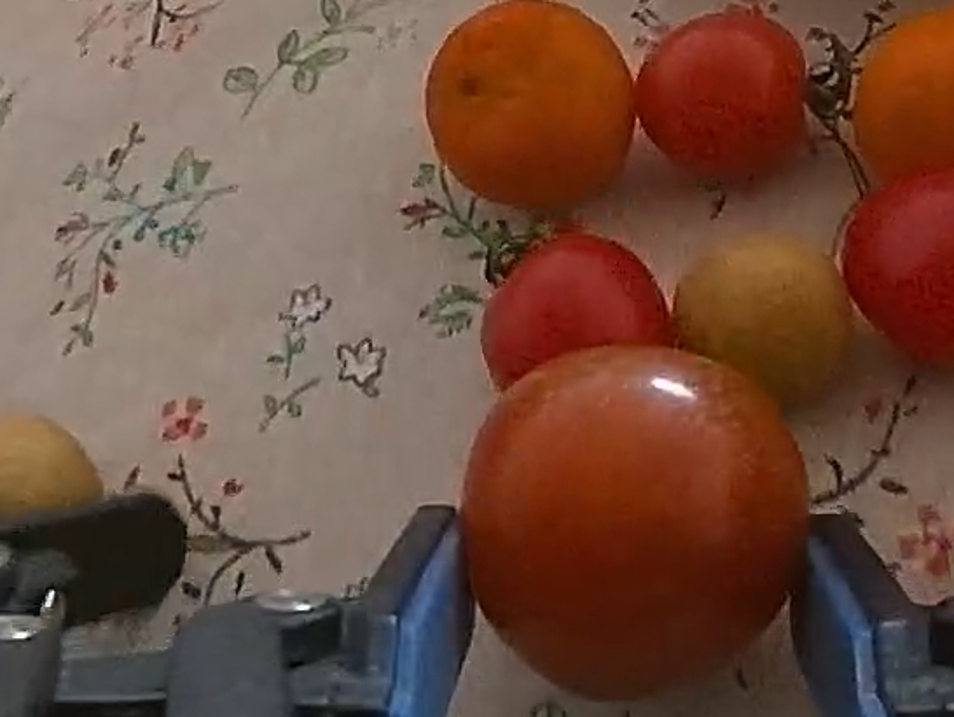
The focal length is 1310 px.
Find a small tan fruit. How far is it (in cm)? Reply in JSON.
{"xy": [764, 306], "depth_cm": 18.5}
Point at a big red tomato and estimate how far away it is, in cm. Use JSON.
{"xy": [636, 488], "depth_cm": 12.3}
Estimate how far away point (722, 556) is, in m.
0.124
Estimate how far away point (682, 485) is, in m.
0.124
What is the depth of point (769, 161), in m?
0.220
